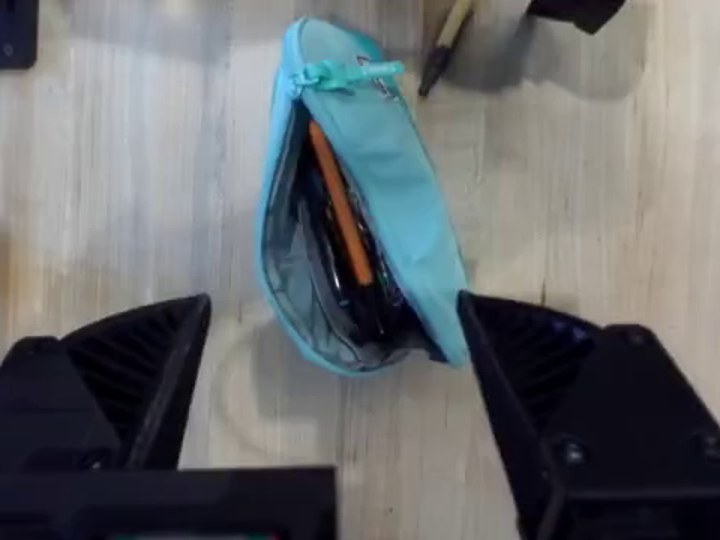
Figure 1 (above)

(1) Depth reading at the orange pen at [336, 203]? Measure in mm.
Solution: It's about 343 millimetres away.
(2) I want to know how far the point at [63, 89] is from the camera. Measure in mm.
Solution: Its depth is about 398 millimetres.
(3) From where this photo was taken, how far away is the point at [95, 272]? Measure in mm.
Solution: About 400 millimetres from the camera.
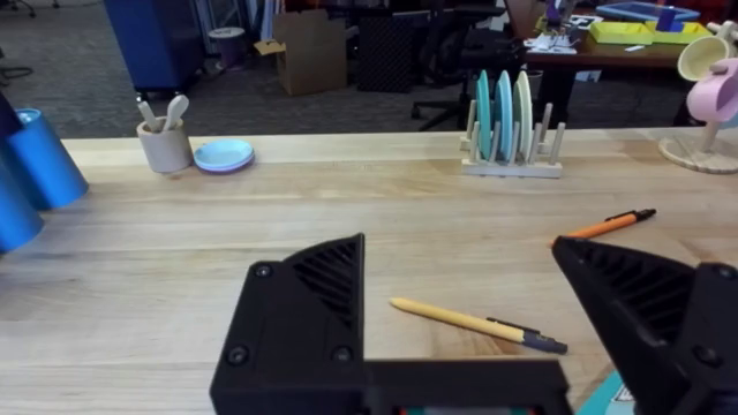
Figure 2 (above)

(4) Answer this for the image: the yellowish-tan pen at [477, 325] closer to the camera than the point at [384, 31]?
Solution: Yes.
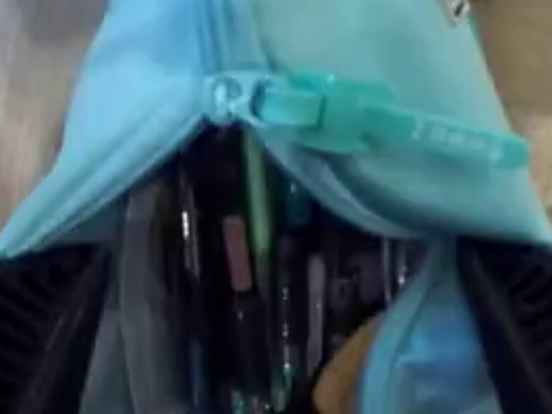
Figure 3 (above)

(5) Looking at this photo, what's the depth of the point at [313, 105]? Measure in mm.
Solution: I'd estimate 165 millimetres.
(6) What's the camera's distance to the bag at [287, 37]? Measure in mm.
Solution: The depth is 176 millimetres.
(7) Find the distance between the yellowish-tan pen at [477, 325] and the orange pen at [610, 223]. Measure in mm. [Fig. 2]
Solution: 219 millimetres
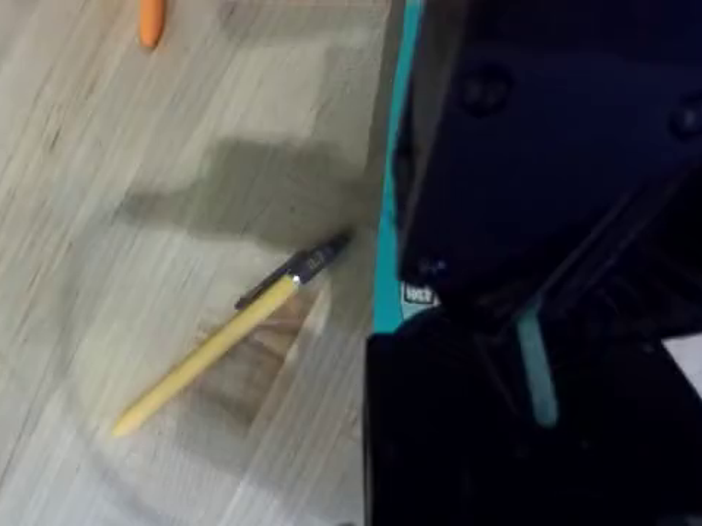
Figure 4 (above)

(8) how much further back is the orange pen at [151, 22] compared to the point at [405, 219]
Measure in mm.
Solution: by 136 millimetres
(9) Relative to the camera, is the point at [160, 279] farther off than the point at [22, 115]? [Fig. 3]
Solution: No.
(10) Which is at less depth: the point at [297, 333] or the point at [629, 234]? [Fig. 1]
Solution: Closer: the point at [297, 333]
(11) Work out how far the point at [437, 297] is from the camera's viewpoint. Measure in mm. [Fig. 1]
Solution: Roughly 305 millimetres.
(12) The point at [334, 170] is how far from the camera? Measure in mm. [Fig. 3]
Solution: That's 173 millimetres.
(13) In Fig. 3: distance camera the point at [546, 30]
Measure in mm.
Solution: About 230 millimetres.
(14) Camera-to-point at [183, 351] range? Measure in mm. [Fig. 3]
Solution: It's about 217 millimetres away.
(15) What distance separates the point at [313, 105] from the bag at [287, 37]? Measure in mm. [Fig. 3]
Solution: approx 21 millimetres
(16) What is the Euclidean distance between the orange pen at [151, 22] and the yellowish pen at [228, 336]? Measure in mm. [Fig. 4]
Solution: About 153 millimetres.
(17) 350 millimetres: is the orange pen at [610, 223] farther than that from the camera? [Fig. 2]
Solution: Yes.
